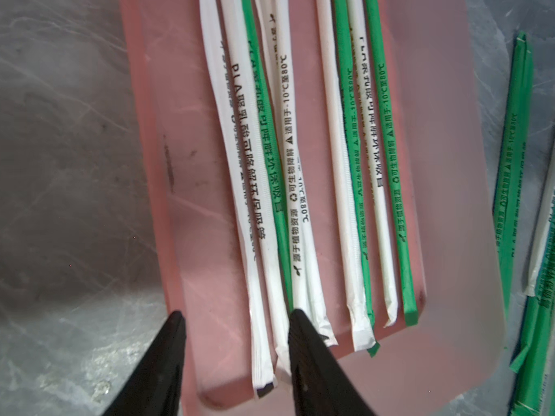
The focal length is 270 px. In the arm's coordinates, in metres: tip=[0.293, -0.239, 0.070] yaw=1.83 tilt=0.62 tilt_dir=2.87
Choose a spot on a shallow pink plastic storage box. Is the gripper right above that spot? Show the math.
Shallow pink plastic storage box: at (438, 358)
Going straight down, the gripper lands at: (207, 279)
Gap right in the image ≈ 0.146 m
Gap up in the image ≈ -0.056 m
Image right, in the arm's axes = (cos(yaw), sin(yaw)) = (cos(1.83), sin(1.83)) = (-0.256, 0.967)
Image up, in the arm's axes = (-sin(yaw), cos(yaw)) = (-0.967, -0.256)
Move = gap right × image right + gap up × image up = 0.146 × (-0.256, 0.967) + (-0.056) × (-0.967, -0.256) = (0.017, 0.156) m
New position = tip + move = (0.293, -0.239) + (0.017, 0.156) = (0.310, -0.083) m
Length of the move = √(0.017² + 0.156²) = 0.157 m
Lined up (within 0.02 m)? 0.157 ≥ 0.02, so no
